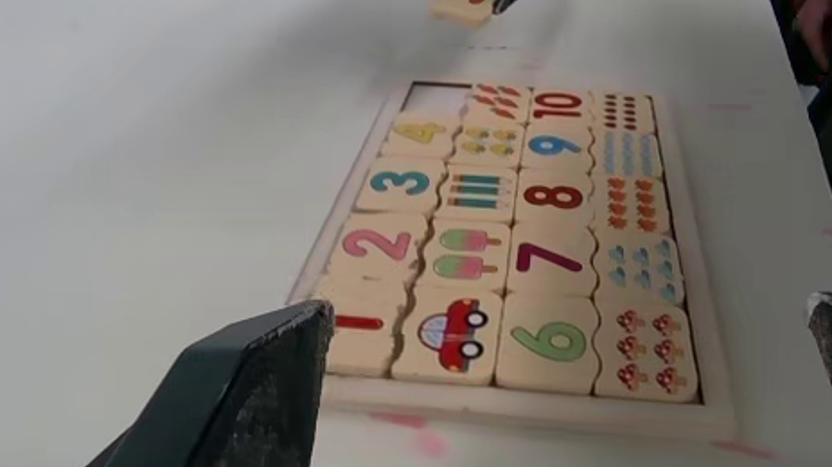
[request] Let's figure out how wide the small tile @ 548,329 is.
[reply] Roughly 0.027 m
